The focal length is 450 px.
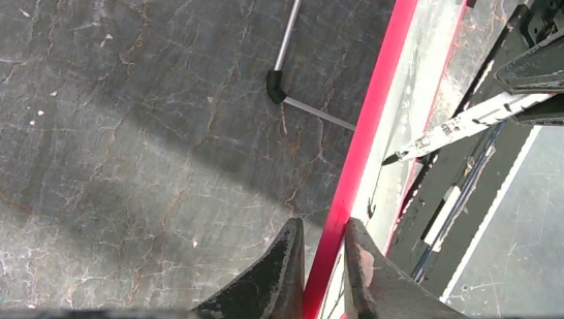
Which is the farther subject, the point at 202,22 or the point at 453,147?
the point at 453,147

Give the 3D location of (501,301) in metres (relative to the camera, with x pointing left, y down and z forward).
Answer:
(-0.279, 0.181, 0.535)

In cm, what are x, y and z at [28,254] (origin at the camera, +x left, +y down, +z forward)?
(15.5, 5.9, 29.0)

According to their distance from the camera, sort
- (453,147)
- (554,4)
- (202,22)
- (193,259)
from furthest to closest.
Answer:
1. (554,4)
2. (453,147)
3. (193,259)
4. (202,22)

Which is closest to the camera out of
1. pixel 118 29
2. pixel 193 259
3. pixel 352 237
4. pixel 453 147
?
pixel 352 237

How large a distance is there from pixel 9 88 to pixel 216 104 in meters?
0.122

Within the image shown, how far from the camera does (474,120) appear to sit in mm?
171

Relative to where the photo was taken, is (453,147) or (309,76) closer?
(309,76)

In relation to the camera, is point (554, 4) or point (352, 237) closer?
point (352, 237)

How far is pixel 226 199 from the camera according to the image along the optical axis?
34.5 cm

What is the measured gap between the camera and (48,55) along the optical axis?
0.278m

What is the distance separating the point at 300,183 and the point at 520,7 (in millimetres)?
323

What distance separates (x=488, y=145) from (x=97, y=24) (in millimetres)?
395

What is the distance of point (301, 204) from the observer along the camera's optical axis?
0.376m

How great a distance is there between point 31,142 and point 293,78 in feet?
0.597

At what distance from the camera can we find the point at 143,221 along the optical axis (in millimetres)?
319

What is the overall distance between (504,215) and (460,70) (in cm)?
19.3

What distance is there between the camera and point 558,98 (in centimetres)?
15.9

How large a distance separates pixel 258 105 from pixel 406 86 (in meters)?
0.187

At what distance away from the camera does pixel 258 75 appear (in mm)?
341

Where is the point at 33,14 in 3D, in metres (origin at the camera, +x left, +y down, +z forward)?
(0.141, -0.083, 0.272)

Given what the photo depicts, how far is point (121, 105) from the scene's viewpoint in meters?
0.300

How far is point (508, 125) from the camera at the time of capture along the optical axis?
48.6 centimetres
